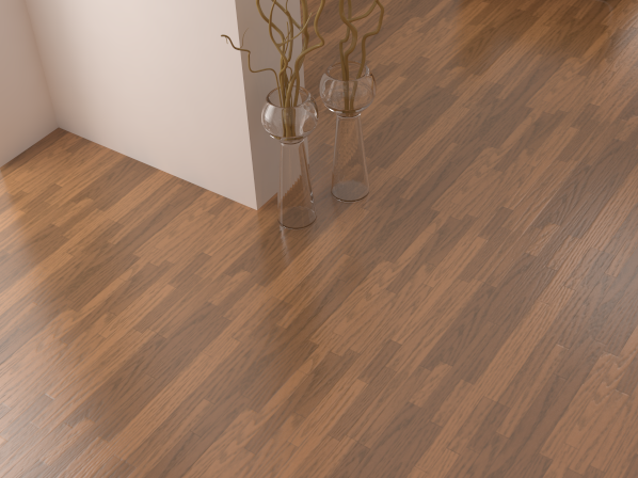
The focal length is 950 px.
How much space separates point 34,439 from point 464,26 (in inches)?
114

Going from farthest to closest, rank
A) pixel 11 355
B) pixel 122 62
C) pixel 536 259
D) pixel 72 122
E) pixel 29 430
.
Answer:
pixel 72 122, pixel 122 62, pixel 536 259, pixel 11 355, pixel 29 430

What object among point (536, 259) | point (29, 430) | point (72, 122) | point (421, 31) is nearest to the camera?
point (29, 430)

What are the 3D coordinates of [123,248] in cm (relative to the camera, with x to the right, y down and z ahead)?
(-74, 3, 351)

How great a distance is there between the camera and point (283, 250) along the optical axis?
3.47 metres

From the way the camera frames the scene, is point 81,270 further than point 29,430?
Yes

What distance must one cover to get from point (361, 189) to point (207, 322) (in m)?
0.84

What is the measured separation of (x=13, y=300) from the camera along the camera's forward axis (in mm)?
3320

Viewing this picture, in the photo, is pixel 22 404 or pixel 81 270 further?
pixel 81 270

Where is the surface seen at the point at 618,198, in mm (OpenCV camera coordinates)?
(1100, -148, 3612)

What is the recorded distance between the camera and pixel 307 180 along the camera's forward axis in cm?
346

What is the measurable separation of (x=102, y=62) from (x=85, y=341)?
46.1 inches

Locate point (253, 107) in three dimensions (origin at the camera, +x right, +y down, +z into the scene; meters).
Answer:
(-0.24, -0.47, 3.38)

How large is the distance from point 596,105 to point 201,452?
7.58 feet

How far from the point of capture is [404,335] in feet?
10.3

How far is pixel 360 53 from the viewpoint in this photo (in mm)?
4494

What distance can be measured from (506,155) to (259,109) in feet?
3.47

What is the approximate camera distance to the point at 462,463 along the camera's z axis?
275 centimetres

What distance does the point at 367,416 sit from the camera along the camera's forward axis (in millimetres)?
2888

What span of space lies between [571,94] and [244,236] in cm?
160

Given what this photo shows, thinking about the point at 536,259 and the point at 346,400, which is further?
the point at 536,259

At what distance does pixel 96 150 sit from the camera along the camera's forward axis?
4.00 meters

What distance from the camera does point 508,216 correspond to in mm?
3565
